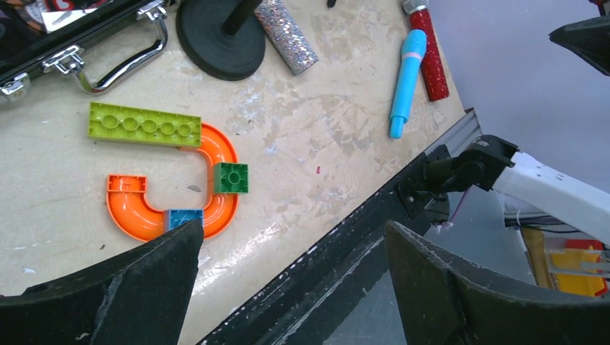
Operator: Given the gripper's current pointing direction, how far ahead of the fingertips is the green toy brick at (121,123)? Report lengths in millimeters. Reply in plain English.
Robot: Along the tool axis, the green toy brick at (121,123) sits beyond the tool tip by 141 mm.
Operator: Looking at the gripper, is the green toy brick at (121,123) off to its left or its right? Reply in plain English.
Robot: In the photo, the green toy brick at (121,123) is found to the left of the gripper.
